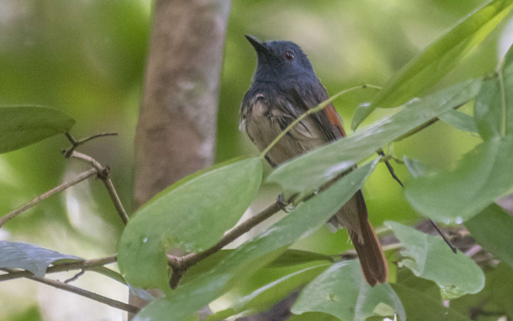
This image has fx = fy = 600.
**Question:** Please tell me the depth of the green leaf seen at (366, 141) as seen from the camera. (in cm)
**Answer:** 29.3 centimetres

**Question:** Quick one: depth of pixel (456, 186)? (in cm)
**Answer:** 26.8 centimetres

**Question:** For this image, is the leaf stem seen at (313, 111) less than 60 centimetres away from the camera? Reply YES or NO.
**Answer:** YES

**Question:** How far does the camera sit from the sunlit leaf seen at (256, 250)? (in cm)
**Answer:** 30.2 centimetres

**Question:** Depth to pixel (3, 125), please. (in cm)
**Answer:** 46.0 centimetres

